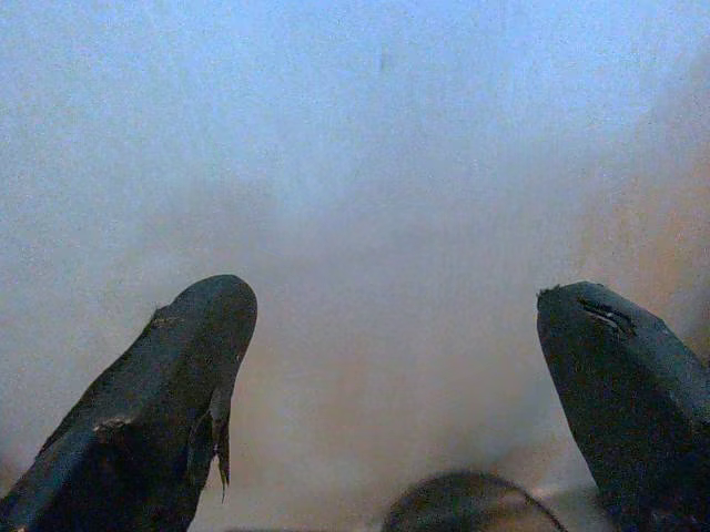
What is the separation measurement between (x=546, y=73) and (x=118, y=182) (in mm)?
242

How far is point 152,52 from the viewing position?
0.207 m

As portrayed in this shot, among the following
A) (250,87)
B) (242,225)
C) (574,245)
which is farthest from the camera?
(574,245)

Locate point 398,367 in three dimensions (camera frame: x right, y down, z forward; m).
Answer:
(0.036, 0.090, 0.412)

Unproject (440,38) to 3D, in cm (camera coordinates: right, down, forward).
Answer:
(4.1, -11.6, 22.8)

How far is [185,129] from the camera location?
23.3 centimetres

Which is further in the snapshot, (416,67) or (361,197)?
(361,197)

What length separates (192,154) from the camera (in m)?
0.242

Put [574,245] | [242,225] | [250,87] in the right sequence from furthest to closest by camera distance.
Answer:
[574,245] > [242,225] > [250,87]

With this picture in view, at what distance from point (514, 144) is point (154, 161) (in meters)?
0.207

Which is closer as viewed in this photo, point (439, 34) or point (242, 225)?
point (439, 34)

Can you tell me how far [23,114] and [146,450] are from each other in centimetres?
22.0

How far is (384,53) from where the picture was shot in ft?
0.748

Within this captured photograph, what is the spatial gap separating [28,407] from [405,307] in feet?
0.970

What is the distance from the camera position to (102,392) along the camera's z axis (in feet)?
0.207

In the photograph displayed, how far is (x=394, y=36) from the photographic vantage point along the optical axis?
0.224m

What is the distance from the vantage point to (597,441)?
0.259 ft

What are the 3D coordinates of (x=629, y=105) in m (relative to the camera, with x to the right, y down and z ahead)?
(0.166, -0.100, 0.277)

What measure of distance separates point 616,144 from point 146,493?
324 mm

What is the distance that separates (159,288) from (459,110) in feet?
0.703

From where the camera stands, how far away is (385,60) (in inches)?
9.08

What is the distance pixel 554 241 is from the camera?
342mm

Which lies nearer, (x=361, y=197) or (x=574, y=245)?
(x=361, y=197)
